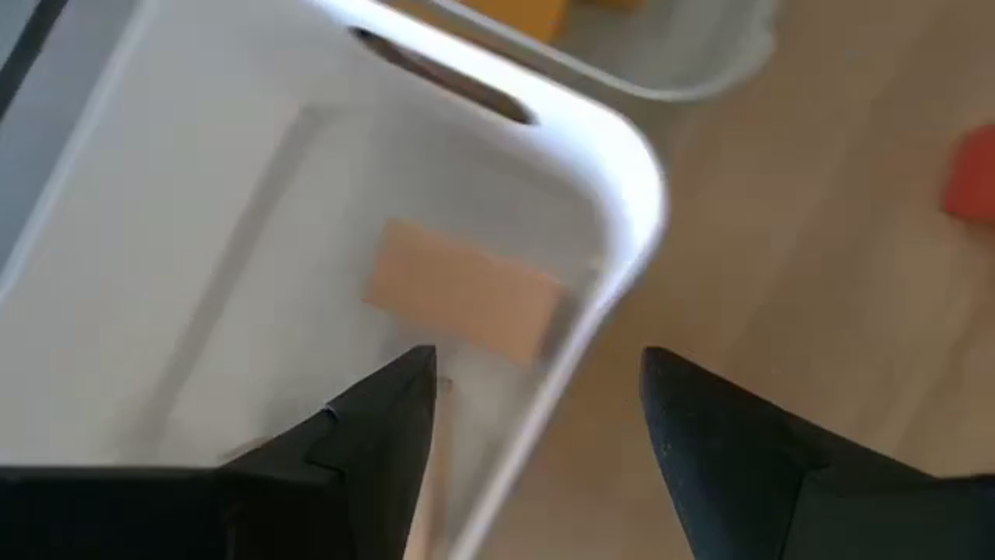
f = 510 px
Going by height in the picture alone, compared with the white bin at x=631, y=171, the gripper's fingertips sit lower.
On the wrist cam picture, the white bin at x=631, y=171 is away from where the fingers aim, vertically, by 4.0 cm up.
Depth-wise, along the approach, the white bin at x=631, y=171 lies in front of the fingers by 2.4 cm.
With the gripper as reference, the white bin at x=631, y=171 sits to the right.
